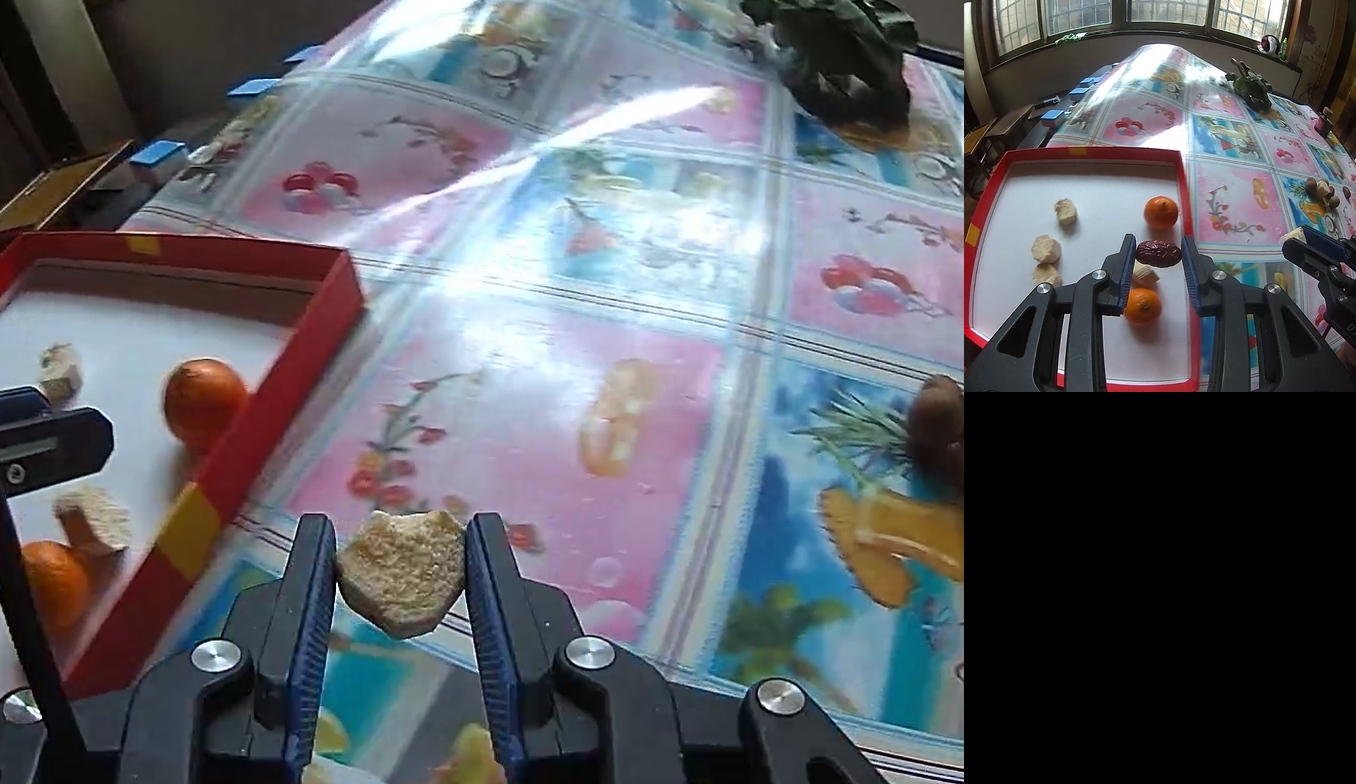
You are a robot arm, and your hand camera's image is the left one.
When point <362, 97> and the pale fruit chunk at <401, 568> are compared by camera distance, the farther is point <362, 97>.
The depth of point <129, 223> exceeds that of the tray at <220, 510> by 0.157m.
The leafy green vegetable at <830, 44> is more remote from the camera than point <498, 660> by 0.255m.
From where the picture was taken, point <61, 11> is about 1.310m away.
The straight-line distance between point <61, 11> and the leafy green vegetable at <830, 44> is 1.970m.
